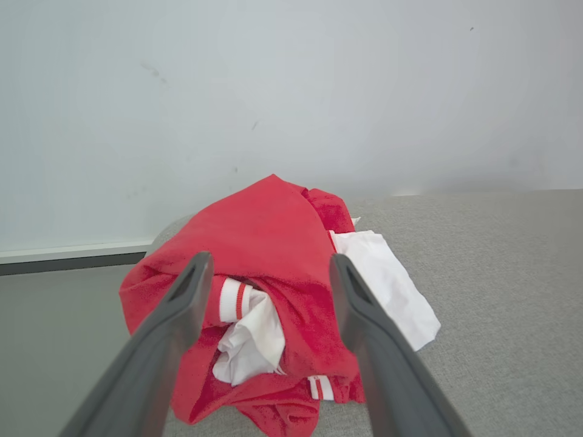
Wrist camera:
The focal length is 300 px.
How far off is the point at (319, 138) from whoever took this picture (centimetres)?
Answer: 57.7 centimetres
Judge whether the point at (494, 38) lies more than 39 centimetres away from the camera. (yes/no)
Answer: yes
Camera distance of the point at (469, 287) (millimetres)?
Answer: 295 millimetres
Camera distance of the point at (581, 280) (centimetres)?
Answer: 31.3 centimetres
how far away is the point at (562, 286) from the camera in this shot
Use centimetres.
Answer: 30.5 centimetres
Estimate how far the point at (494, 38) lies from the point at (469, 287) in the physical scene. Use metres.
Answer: 0.459 metres
